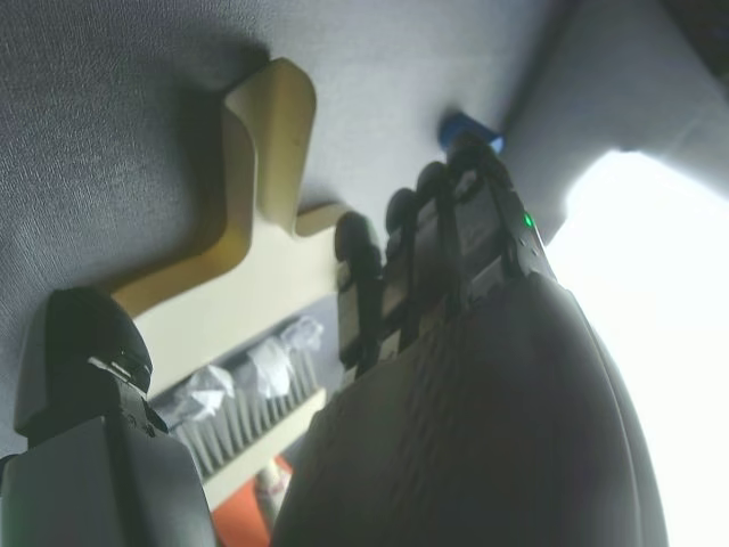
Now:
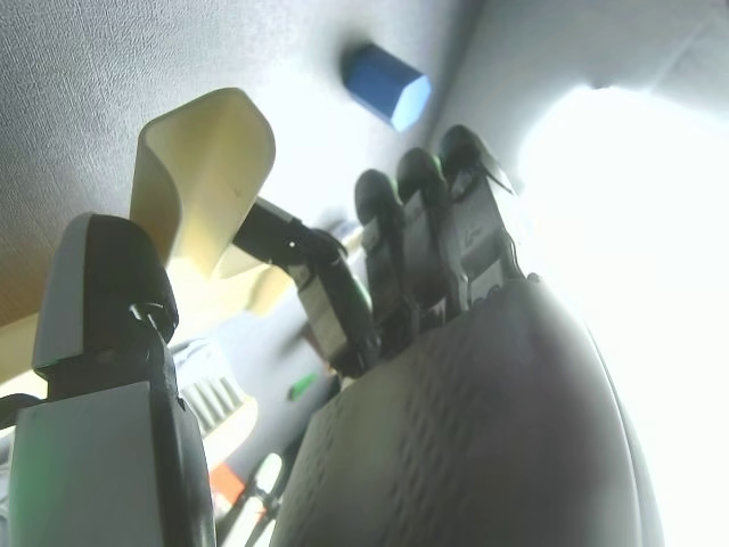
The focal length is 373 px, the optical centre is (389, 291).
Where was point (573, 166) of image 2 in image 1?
[602, 210]
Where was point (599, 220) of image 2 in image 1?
[623, 254]
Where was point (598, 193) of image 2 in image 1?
[622, 232]
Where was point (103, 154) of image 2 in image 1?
[306, 180]
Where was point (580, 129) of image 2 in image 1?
[609, 181]
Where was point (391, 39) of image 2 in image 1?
[472, 109]
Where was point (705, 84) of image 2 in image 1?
[708, 154]
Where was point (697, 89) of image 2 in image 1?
[702, 157]
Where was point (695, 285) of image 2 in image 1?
[702, 311]
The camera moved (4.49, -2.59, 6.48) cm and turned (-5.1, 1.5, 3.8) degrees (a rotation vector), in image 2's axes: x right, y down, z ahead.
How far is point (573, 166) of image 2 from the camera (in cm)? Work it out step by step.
Same point in image 1: (602, 210)
Lens distortion: small
With the camera's turn undone = (602, 210) rotated by (5.1, -1.5, -3.8) degrees = (587, 162)
Disparity in x = 587 - 573 = 14 px
Pixels from centre = 587 - 389 = 198 px
Depth = (focal length · move right - pixels from centre · move ahead) / disparity = (373 · 4.49 - 198 · 6.48) / 14 = (1674.77 - 1283.04) / 14 = 391.73 / 14 = 28.0 cm
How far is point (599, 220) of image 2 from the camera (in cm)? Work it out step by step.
Same point in image 1: (623, 254)
Lens distortion: small
With the camera's turn undone = (623, 254) rotated by (5.1, -1.5, -3.8) degrees = (609, 206)
Disparity in y = 206 - 220 = -14 px
Pixels from centre = 206 - 291 = -85 px
Depth = (focal length · move down - pixels from centre · move ahead) / disparity = (373 · (-2.59) - (-85) · 6.48) / (-14) = (-966.07 - (-550.8)) / (-14) = -415.27 / (-14) = 29.7 cm
